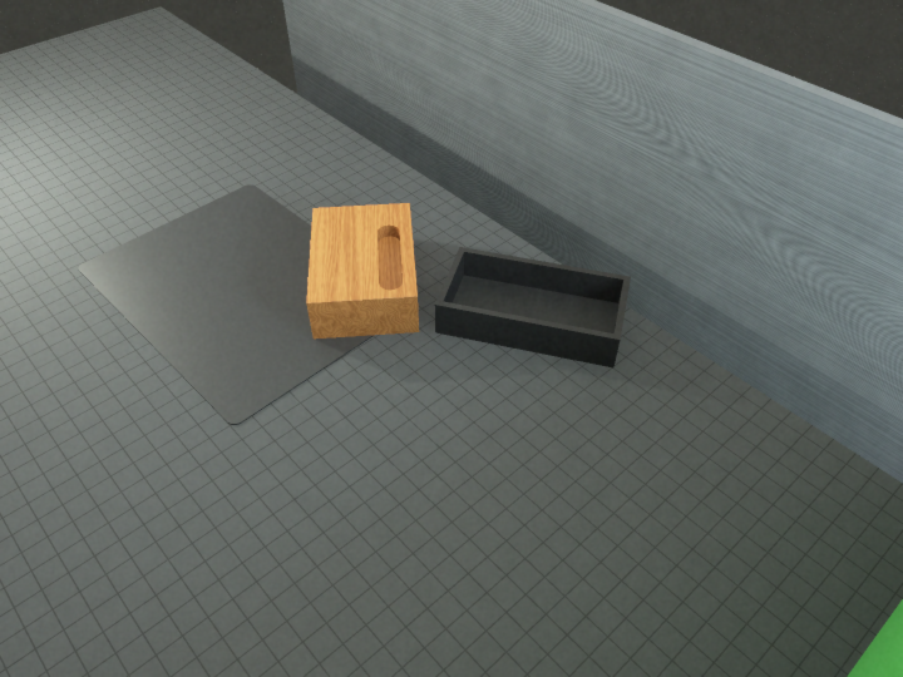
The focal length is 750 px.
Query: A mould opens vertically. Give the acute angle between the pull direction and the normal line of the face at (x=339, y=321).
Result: 90 deg.
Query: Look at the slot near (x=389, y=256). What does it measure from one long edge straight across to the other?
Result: 2.8 centimetres.
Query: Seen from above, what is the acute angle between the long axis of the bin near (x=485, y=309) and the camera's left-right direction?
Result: 16 deg.
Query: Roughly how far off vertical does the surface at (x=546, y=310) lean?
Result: 90 deg.
